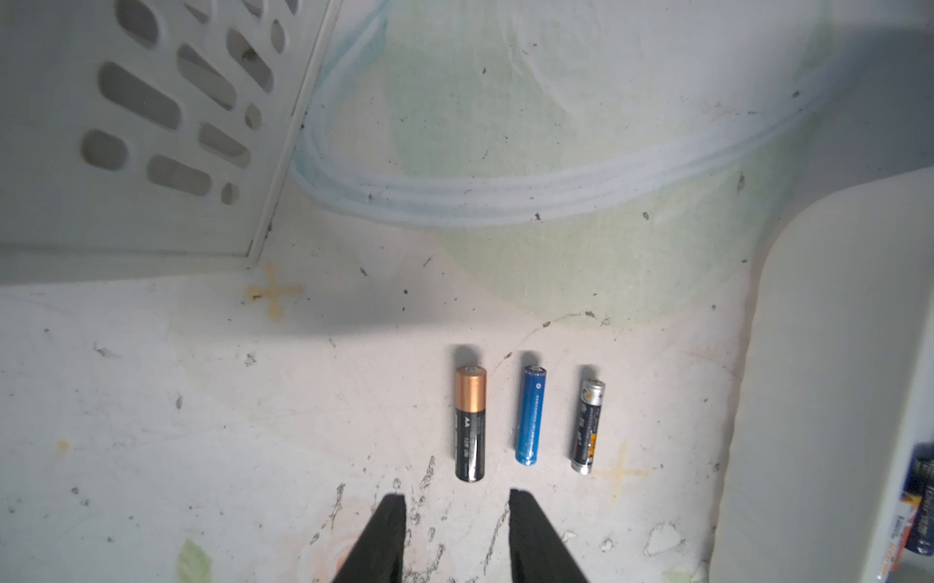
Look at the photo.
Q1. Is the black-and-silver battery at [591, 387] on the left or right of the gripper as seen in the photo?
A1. Right

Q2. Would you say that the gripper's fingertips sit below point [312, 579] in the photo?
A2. No

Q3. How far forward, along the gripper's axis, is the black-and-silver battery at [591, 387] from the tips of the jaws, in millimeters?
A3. 57 millimeters

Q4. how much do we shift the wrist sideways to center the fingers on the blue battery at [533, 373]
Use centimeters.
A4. 3.4 centimeters to the right

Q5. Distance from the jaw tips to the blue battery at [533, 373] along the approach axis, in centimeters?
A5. 5.7 centimeters

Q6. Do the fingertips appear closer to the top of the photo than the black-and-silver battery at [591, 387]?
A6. No

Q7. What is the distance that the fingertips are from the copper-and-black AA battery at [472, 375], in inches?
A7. 2.1 inches

